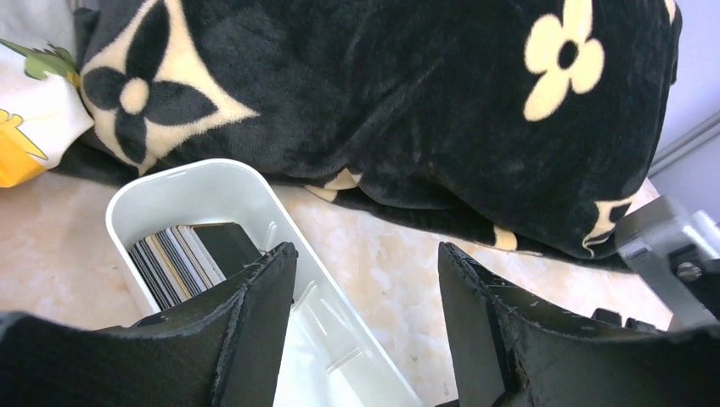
fingertip plane to the white tray @ (210, 191) (cm): 10.2
lateral move to align with the white tray @ (210, 191) (cm; positive means left): +11.6
